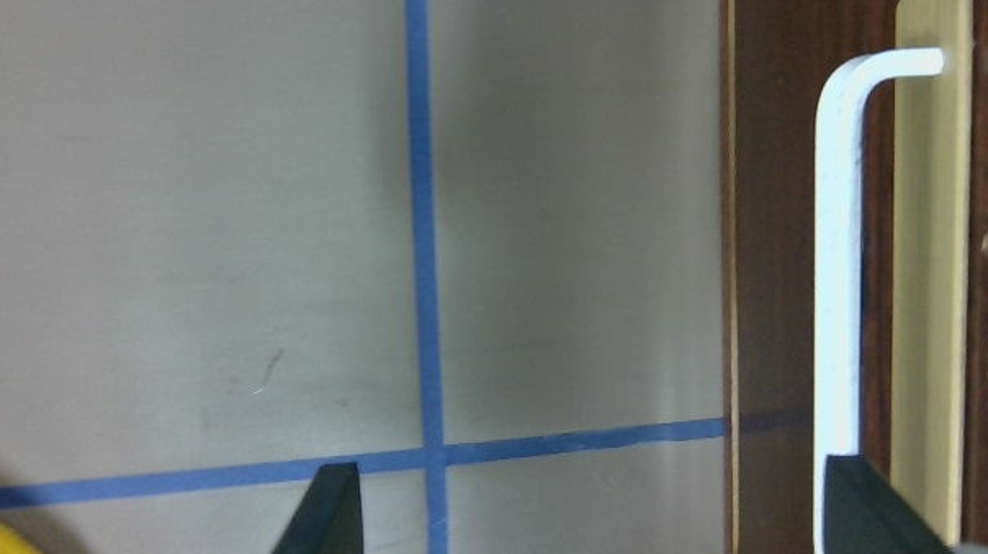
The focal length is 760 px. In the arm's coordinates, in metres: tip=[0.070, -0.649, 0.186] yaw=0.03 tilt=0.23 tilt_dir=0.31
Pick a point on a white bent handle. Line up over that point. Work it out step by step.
White bent handle: pixel (848, 87)
Going straight down, the gripper lands at: (465, 306)
Error right in the picture ≈ 0.088 m
Error up in the picture ≈ 0.086 m
Picture right, in the arm's axes = (cos(yaw), sin(yaw)) = (cos(0.03), sin(0.03)) = (1.000, 0.030)
Picture up, in the arm's axes = (-sin(yaw), cos(yaw)) = (-0.030, 1.000)
Move = error right × picture right + error up × picture up = 0.088 × (1.000, 0.030) + 0.086 × (-0.030, 1.000) = (0.085, 0.089) m
Goal = tip + move = (0.070, -0.649) + (0.085, 0.089) = (0.155, -0.560) m
Distance to move = √(0.085² + 0.089²) = 0.123 m
Lined up before moving (within 0.02 m)? 0.123 ≥ 0.02, so no
